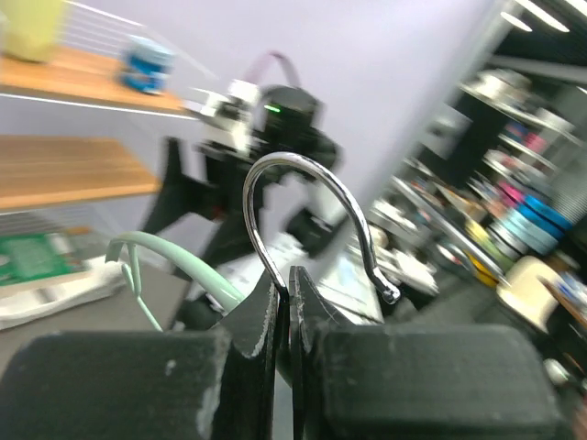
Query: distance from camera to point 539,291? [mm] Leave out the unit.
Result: 2975
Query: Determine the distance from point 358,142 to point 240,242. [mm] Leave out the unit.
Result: 524
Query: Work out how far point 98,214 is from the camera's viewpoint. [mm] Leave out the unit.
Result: 816
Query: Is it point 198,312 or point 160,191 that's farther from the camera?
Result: point 198,312
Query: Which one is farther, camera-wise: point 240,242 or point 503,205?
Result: point 503,205
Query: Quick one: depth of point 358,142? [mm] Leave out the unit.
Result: 819
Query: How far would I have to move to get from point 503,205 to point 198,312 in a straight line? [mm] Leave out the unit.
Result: 4289
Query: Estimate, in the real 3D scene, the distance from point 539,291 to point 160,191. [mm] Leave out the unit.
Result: 3442
